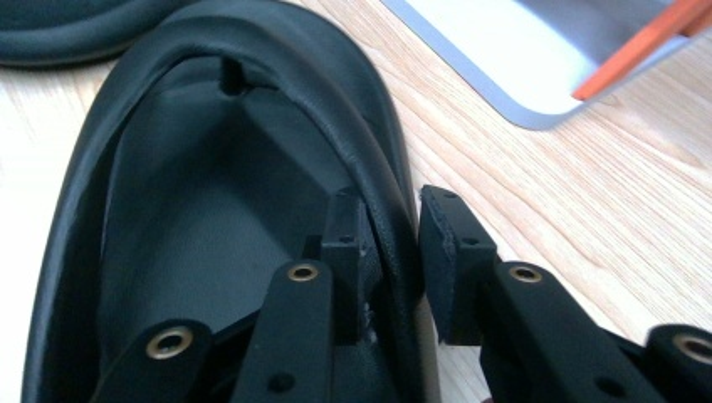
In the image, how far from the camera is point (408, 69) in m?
0.20

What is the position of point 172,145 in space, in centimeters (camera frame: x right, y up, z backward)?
(-8.0, 2.5, -15.9)

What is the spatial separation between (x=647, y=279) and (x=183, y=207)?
19.5 cm

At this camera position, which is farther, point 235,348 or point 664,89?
point 664,89

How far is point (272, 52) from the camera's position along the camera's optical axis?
97mm

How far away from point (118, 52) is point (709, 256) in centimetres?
29.6

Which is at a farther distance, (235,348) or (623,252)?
(623,252)

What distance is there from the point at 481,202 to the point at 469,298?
3.80 inches

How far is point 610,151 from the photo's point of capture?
18.7cm

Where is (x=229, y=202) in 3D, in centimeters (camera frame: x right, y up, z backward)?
(-5.0, 0.0, -14.5)

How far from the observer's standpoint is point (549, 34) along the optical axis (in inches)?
8.27

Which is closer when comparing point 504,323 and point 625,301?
point 504,323

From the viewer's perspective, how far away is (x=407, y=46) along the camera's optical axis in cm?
20.9

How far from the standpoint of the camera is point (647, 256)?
16.0 cm

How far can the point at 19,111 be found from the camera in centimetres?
16.3

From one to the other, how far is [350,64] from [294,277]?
0.14 meters

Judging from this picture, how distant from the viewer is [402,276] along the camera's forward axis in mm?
91
